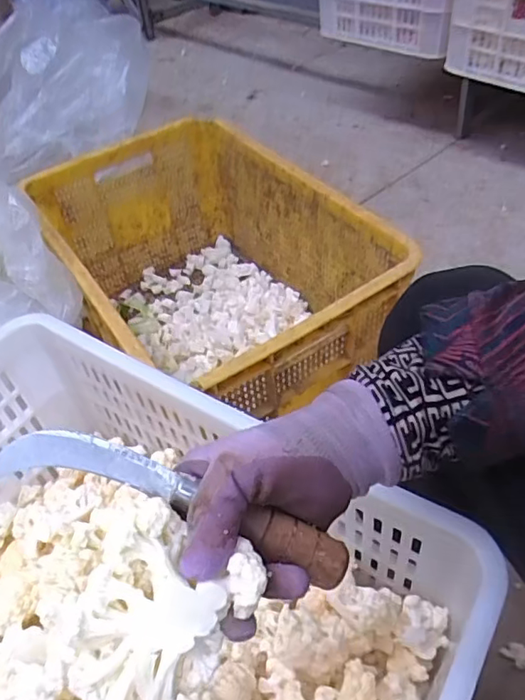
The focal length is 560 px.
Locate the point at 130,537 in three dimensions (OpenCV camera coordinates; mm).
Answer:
(-59, 84, 251)

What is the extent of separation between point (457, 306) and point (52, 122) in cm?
148.4

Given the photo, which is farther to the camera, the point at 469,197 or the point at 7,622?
the point at 469,197

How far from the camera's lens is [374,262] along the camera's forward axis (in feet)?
2.426

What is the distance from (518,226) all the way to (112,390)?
916mm

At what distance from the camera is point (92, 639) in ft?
0.780

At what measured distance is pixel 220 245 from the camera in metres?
1.116

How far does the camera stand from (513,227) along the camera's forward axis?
114.6 cm

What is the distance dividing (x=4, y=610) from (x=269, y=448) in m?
0.407

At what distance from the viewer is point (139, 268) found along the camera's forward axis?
108.4cm

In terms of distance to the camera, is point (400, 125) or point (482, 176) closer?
point (482, 176)

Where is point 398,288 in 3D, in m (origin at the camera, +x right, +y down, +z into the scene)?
(0.156, -0.071, 0.648)

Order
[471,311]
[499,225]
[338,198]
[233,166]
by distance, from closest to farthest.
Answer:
1. [471,311]
2. [338,198]
3. [233,166]
4. [499,225]

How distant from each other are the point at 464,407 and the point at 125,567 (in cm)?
18.6

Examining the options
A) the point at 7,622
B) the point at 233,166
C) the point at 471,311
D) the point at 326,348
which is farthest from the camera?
the point at 233,166

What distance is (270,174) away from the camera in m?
0.843

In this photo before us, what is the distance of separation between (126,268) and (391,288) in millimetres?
588

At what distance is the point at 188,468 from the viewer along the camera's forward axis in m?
0.298

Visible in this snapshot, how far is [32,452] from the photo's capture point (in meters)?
0.276

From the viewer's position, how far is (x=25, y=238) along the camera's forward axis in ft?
2.219

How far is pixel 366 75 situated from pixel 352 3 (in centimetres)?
33.2

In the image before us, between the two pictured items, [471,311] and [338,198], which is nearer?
[471,311]

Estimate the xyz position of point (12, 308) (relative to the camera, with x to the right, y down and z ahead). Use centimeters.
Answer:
(-30.9, -5.1, 69.3)
